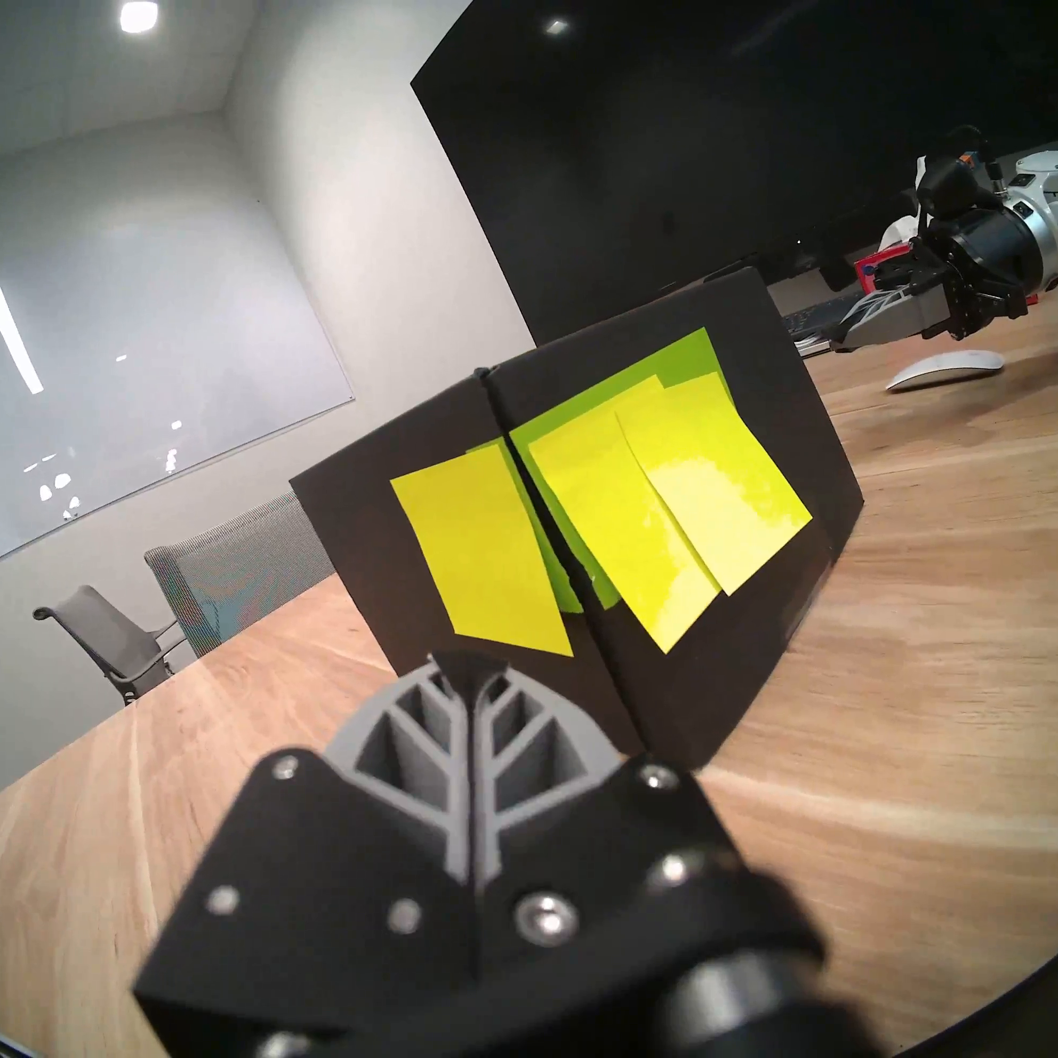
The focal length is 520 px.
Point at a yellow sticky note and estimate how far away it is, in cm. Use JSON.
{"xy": [463, 505], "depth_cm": 19.0}
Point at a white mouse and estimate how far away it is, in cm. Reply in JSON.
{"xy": [952, 365], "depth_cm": 38.5}
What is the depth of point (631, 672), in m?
0.169
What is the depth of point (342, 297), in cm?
243.9
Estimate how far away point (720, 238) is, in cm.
105.9
